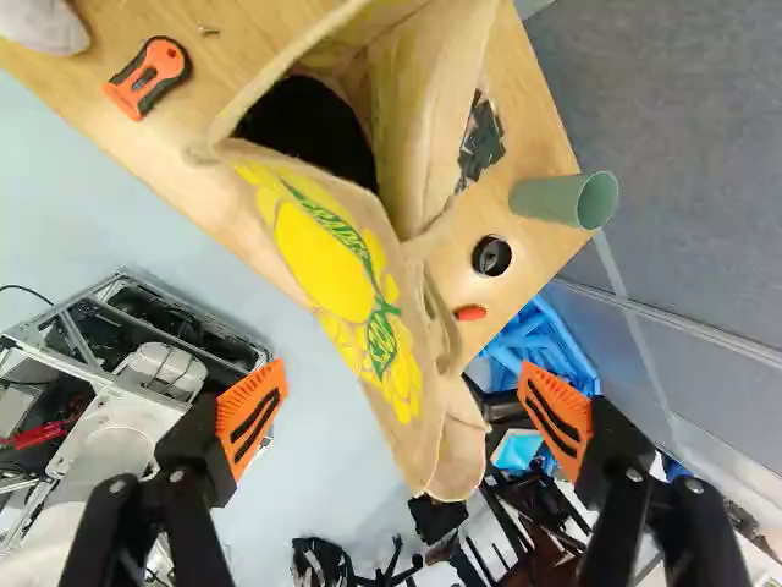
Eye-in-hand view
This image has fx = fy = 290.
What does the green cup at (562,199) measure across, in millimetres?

80

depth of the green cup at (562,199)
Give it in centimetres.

44.4

